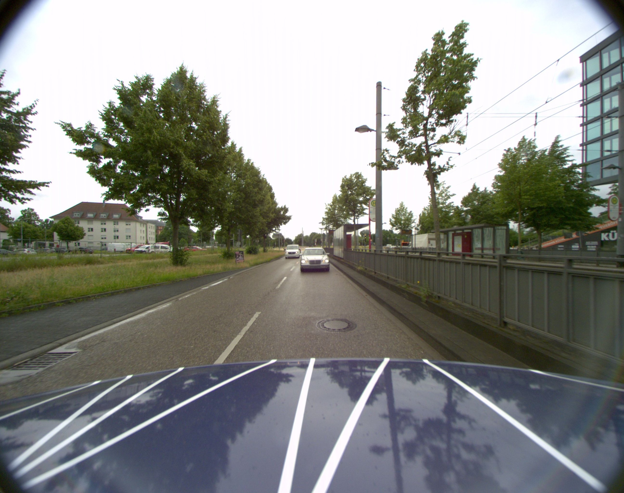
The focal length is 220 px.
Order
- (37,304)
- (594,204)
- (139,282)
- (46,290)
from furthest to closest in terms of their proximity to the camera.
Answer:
(594,204), (139,282), (46,290), (37,304)

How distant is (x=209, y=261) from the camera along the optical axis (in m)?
21.6

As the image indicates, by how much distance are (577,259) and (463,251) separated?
8.79 meters

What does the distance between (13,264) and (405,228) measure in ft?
128

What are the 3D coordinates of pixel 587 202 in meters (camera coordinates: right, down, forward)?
(27.42, -4.68, 21.88)

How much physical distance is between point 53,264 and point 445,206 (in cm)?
3416

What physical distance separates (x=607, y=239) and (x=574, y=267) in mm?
31386

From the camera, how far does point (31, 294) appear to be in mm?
6256

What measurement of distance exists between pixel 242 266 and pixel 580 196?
107 ft

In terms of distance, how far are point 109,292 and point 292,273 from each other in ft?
27.3

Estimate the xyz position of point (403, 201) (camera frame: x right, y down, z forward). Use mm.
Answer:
(14369, -7505, 34975)

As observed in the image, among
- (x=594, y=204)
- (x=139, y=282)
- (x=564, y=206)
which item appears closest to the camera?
(x=139, y=282)

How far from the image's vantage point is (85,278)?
842cm

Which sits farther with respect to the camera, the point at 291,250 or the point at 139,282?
the point at 291,250

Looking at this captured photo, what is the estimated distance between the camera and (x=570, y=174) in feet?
75.3

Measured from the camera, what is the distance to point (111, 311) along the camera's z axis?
5.88 m

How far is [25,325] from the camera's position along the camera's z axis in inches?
189

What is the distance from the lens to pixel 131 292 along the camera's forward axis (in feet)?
25.2

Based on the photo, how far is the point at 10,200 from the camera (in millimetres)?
6695

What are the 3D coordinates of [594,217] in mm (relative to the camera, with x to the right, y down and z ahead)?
(30135, -3337, 23503)

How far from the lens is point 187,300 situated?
7.17 metres

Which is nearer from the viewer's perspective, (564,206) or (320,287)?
(320,287)

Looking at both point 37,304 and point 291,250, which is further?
point 291,250
